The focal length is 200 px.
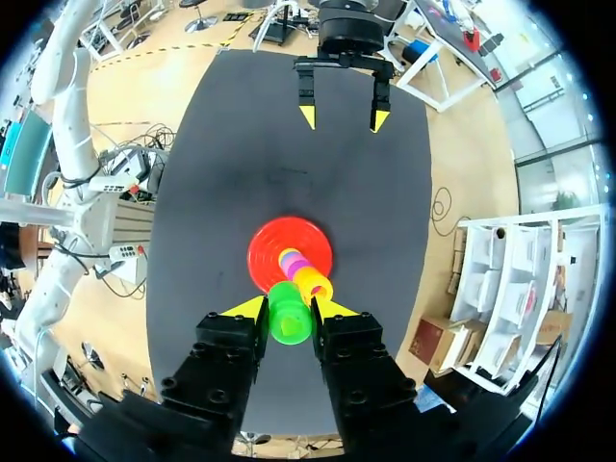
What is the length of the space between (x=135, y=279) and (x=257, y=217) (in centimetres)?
85.6

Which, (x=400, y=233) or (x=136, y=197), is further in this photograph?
(x=136, y=197)

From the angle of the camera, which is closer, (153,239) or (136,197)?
(153,239)

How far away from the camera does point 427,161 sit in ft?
1.487

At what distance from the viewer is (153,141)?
107.4 centimetres

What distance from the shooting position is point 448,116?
1.281 m

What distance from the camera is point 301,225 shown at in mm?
400

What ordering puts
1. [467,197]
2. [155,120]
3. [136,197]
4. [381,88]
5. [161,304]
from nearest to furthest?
[381,88] → [161,304] → [136,197] → [155,120] → [467,197]

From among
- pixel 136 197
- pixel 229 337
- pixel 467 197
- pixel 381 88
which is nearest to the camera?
pixel 229 337

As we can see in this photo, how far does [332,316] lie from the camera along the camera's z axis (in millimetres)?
92

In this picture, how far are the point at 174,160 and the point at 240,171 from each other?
17.0cm

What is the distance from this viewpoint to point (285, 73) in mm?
426

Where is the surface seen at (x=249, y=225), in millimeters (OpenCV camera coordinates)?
(-96, 2, 411)

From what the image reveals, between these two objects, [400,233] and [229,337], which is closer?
[229,337]

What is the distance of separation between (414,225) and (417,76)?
182.4cm

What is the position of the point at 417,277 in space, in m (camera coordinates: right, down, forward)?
(0.308, 0.135, 0.442)

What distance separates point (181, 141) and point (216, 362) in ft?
1.603

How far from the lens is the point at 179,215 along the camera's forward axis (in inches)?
15.65

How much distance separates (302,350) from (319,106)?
0.584m

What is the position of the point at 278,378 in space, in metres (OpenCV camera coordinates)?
(-0.045, 0.389, 0.405)

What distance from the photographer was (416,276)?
17.38 inches

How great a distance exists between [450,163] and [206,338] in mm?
1854

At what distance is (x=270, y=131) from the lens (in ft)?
1.376
